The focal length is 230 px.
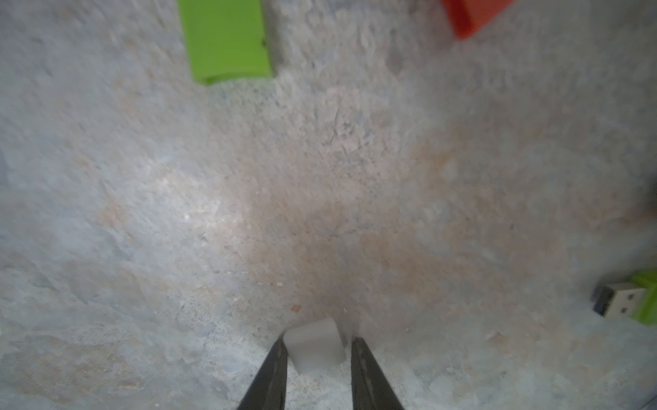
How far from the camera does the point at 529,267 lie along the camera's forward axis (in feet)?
0.29

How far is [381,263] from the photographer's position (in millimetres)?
85

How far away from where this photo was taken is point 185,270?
0.271 ft

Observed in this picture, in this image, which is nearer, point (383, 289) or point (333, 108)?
point (333, 108)

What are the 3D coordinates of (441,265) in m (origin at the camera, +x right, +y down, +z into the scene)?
(0.046, 0.017, 0.086)

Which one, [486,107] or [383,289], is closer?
[486,107]

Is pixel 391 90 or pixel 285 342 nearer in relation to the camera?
pixel 391 90

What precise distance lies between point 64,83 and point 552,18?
0.426 feet

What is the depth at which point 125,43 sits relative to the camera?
59 mm

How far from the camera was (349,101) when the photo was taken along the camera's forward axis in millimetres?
66

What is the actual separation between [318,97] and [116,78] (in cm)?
5.4

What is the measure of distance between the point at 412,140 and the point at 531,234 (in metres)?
0.06

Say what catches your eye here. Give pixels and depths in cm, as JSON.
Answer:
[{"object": "white cover", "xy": [311, 341], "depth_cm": 8.9}, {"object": "desk", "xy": [319, 177], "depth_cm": 7.3}]

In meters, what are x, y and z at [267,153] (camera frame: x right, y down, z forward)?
(-0.016, -0.018, 0.070)

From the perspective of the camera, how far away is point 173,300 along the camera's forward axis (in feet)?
0.28

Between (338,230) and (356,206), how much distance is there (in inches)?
0.40

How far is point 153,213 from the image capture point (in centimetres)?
7.5

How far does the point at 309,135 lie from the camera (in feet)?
0.22
